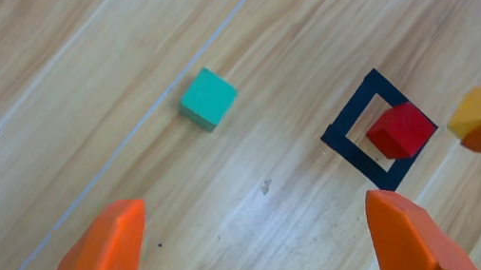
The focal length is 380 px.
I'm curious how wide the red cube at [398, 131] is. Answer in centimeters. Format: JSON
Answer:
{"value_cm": 5.5}
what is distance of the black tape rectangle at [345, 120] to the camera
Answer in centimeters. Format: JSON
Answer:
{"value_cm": 40.6}
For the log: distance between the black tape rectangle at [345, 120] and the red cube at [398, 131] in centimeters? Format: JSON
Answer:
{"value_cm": 5.8}
